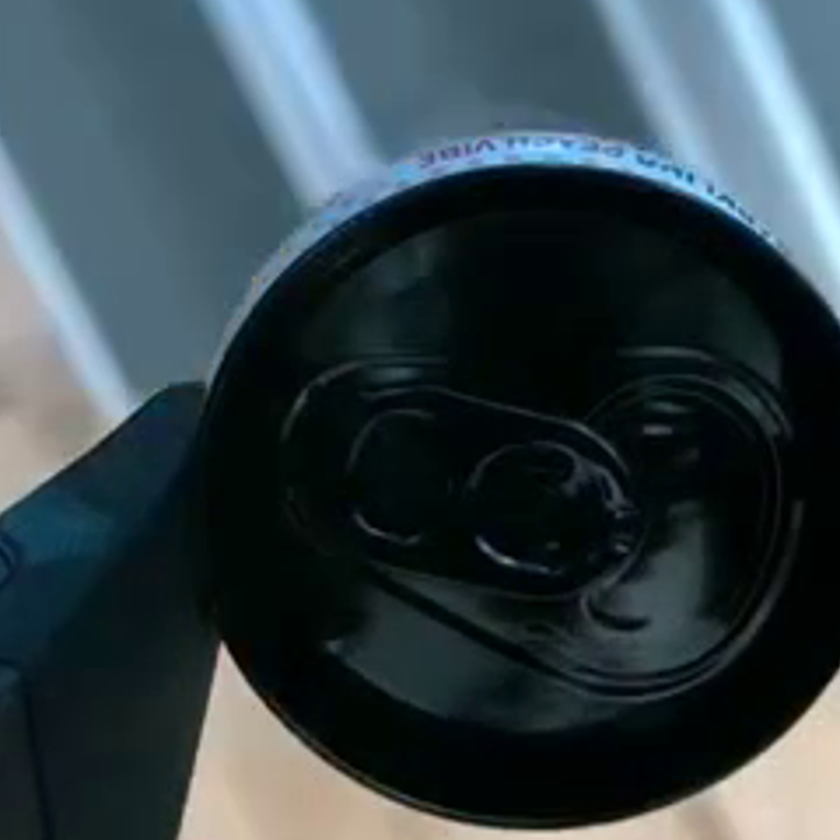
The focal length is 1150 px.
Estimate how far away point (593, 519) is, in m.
0.09
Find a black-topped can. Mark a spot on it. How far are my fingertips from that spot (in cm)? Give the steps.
Where the fingertips would meet: pixel (555, 451), depth ≈ 10.9 cm
Black-topped can: pixel (544, 449), depth ≈ 9.1 cm
Ahead = object depth − fingertip depth = 9.1 − 10.9 = -1.8 cm
Right of the fingertips ≈ -0.3 cm
Down from the fingertips ≈ -0.3 cm
Distance = √(ahead² + right² + down²) = √((-1.8)² + (-0.3)² + (-0.3)²) = 1.8 cm
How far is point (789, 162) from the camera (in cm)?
23.3
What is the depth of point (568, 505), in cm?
9.1
